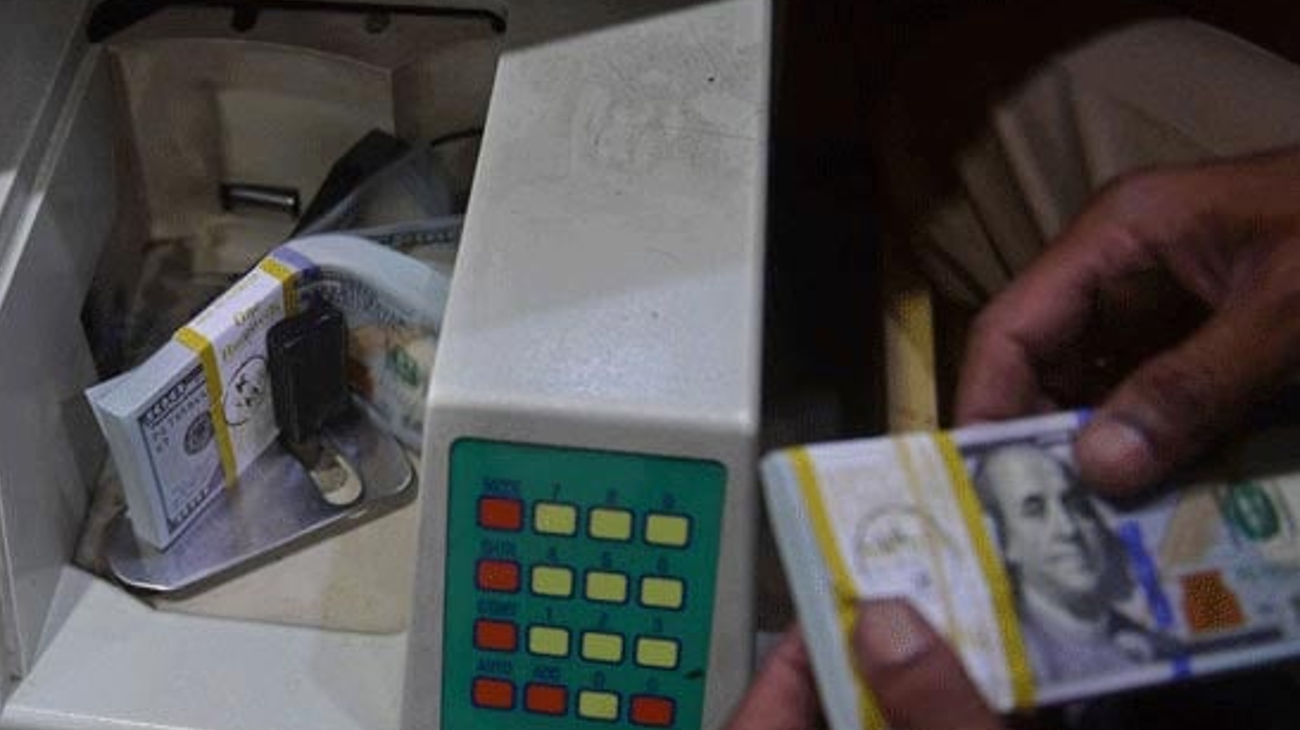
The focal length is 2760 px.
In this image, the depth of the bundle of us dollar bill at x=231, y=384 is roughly 88.8 cm.
